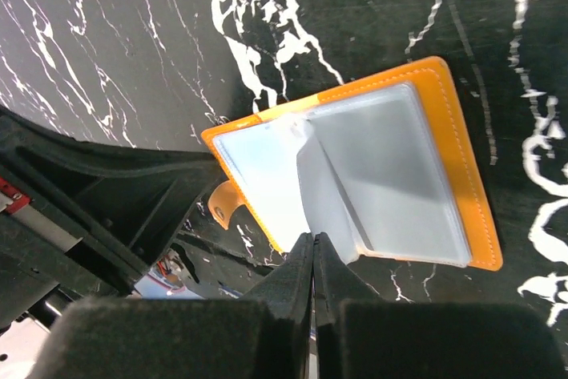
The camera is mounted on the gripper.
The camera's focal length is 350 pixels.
- In the photo, does the orange cover located at <424, 72> appear to the left of the hand?
- No.
- gripper pushed 0.06 meters where it points... still short of the orange cover located at <424, 72>?
- No.
